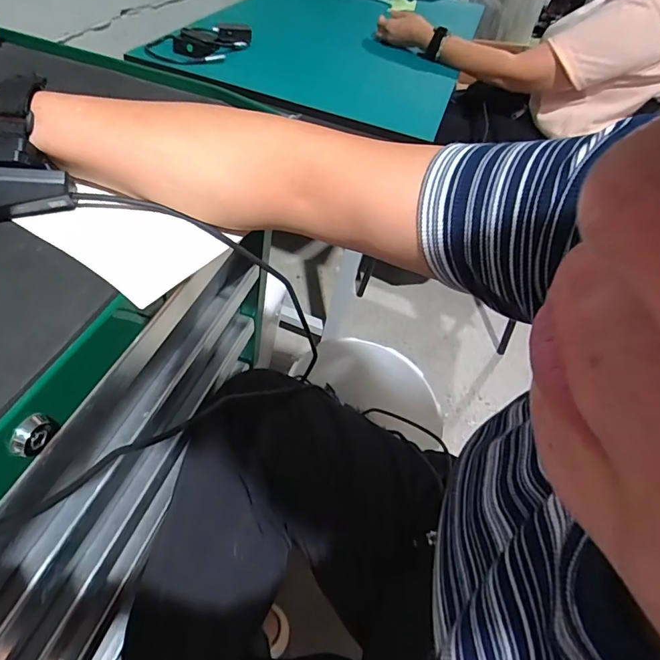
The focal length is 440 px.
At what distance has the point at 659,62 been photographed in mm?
819

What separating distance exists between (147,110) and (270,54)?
832mm

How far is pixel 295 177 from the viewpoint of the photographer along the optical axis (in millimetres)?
282

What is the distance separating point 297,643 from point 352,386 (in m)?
0.490

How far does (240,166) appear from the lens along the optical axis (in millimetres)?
273

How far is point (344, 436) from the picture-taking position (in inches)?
20.17

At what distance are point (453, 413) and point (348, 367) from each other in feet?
1.352

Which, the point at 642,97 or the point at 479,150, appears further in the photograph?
the point at 642,97

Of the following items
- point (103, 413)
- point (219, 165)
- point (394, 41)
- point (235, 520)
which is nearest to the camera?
point (219, 165)

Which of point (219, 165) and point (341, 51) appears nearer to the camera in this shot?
point (219, 165)

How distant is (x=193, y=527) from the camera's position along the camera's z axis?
436mm

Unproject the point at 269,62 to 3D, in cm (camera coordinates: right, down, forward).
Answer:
(-13.6, -60.5, 92.4)

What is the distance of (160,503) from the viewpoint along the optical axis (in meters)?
0.532

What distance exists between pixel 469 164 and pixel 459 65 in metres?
0.807

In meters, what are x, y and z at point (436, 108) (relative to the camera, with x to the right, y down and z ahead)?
(0.229, -0.485, 0.946)

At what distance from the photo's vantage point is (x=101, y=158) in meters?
0.262

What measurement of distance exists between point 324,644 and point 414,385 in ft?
1.704

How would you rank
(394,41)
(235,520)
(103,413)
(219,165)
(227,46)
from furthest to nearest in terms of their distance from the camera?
(394,41), (227,46), (235,520), (103,413), (219,165)

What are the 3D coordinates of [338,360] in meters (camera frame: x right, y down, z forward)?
(0.012, 0.060, 1.011)

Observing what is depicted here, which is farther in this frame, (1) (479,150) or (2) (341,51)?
(2) (341,51)

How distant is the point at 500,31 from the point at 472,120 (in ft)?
5.925

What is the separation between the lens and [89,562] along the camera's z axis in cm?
39.5

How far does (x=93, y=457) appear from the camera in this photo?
0.335m
